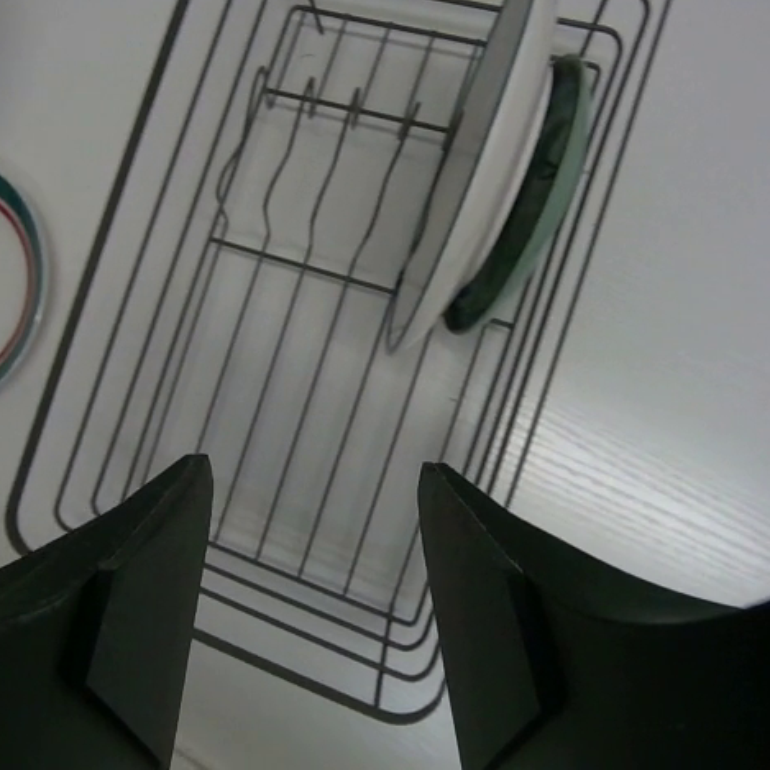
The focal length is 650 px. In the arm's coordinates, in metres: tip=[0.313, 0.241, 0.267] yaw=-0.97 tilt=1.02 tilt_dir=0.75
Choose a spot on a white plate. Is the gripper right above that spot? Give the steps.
White plate: pixel (486, 161)
Spot straight below the gripper: (416, 476)
Gap right in the picture ≈ 0.045 m
Gap up in the picture ≈ 0.116 m
Picture right, in the arm's axes = (cos(yaw), sin(yaw)) = (cos(-0.97), sin(-0.97)) = (0.565, -0.825)
Picture up, in the arm's axes = (-sin(yaw), cos(yaw)) = (0.825, 0.565)
Move = gap right × picture right + gap up × picture up = 0.045 × (0.565, -0.825) + 0.116 × (0.825, 0.565) = (0.121, 0.028) m
Target = tip + move = (0.313, 0.241) + (0.121, 0.028) = (0.434, 0.269) m
Length of the move = √(0.121² + 0.028²) = 0.124 m
Lined up (within 0.02 m)? 0.124 ≥ 0.02, so no
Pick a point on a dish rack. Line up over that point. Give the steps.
Dish rack: pixel (294, 128)
Spot straight below the gripper: (416, 476)
Gap right in the picture ≈ -0.076 m
Gap up in the picture ≈ 0.239 m
Picture right, in the arm's axes = (cos(yaw), sin(yaw)) = (cos(-0.97), sin(-0.97)) = (0.565, -0.825)
Picture up, in the arm's axes = (-sin(yaw), cos(yaw)) = (0.825, 0.565)
Move = gap right × picture right + gap up × picture up = -0.076 × (0.565, -0.825) + 0.239 × (0.825, 0.565) = (0.154, 0.198) m
Target = tip + move = (0.313, 0.241) + (0.154, 0.198) = (0.467, 0.439) m
Length of the move = √(0.154² + 0.198²) = 0.251 m
Lined up before the move (within 0.02 m)? 0.251 ≥ 0.02, so no
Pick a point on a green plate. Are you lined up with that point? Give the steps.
Green plate: pixel (552, 178)
Spot straight below the gripper: (416, 476)
Gap right in the picture ≈ 0.074 m
Gap up in the picture ≈ 0.127 m
Picture right, in the arm's axes = (cos(yaw), sin(yaw)) = (cos(-0.97), sin(-0.97)) = (0.565, -0.825)
Picture up, in the arm's axes = (-sin(yaw), cos(yaw)) = (0.825, 0.565)
Move = gap right × picture right + gap up × picture up = 0.074 × (0.565, -0.825) + 0.127 × (0.825, 0.565) = (0.147, 0.011) m
Target = tip + move = (0.313, 0.241) + (0.147, 0.011) = (0.460, 0.252) m
Length of the move = √(0.147² + 0.011²) = 0.147 m
Lined up (within 0.02 m)? 0.147 ≥ 0.02, so no
